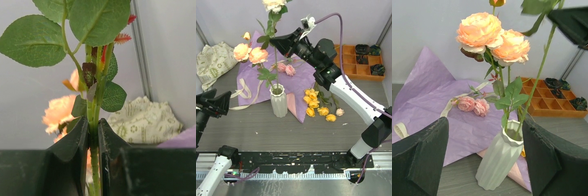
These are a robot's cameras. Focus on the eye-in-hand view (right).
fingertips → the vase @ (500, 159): 304 mm
